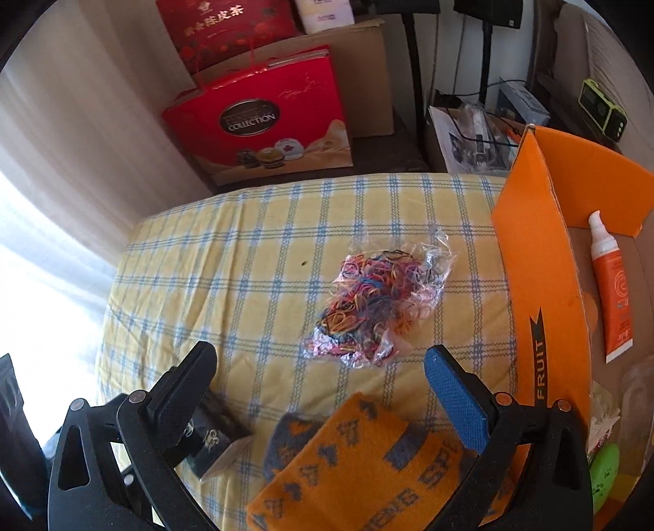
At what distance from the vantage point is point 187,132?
0.388 m

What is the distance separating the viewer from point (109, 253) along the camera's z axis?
10.26 inches

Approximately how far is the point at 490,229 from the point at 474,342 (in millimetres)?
93

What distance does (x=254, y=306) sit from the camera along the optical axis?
189 millimetres

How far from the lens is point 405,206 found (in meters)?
0.194

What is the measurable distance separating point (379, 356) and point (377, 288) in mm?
42

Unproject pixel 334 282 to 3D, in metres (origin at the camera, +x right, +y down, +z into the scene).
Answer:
(0.010, 0.008, 0.175)

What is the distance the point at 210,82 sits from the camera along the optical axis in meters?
0.340

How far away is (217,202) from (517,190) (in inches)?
10.59

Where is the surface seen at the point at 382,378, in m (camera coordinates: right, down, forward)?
(0.039, 0.067, 0.145)

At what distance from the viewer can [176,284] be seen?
0.713ft

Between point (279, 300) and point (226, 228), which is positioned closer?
point (279, 300)

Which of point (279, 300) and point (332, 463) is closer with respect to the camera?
point (332, 463)

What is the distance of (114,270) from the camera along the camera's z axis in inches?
11.10

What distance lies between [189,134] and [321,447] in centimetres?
52.6

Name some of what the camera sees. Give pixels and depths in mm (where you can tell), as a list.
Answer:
- orange-and-white tube [610, 285]
- fruit box [544, 261]
- orange-and-grey sock [360, 465]: 102 mm

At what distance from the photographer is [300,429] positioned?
0.398 ft

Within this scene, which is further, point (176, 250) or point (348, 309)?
point (176, 250)
